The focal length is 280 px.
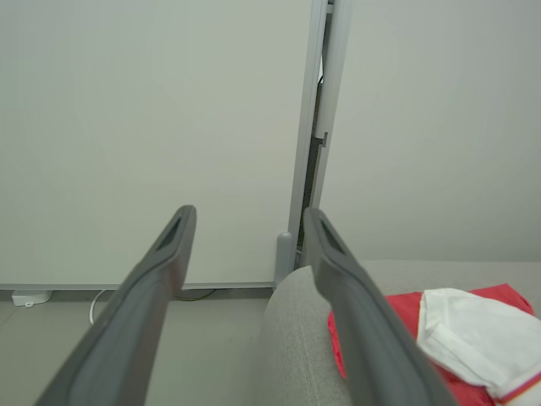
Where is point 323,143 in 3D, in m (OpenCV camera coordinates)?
(0.121, -0.139, 0.647)

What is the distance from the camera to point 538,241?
845 millimetres

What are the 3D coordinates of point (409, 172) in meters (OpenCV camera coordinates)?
(0.347, -0.076, 0.702)

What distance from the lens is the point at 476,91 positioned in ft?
2.054

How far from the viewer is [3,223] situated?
0.611 meters

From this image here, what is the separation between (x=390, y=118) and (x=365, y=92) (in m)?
0.088

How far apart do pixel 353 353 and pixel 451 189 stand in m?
0.807

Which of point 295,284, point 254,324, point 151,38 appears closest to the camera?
point 295,284

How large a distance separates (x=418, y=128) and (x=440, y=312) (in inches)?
20.77

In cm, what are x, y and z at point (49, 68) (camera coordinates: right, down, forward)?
(-43.8, -26.7, 49.9)

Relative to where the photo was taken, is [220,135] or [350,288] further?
[220,135]

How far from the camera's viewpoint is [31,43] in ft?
1.566

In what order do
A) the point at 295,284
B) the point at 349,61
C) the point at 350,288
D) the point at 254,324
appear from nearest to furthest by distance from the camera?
the point at 350,288 < the point at 295,284 < the point at 349,61 < the point at 254,324

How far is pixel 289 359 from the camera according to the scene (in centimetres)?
31.4

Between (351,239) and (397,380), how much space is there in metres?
0.748

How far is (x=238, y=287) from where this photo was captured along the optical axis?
2.853 feet

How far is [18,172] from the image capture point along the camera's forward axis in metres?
0.569

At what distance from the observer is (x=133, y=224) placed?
2.165ft

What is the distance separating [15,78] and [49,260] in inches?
17.39

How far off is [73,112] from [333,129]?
0.563m

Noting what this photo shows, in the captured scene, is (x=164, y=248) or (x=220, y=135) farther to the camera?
(x=220, y=135)

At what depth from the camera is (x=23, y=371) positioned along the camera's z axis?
0.556 metres
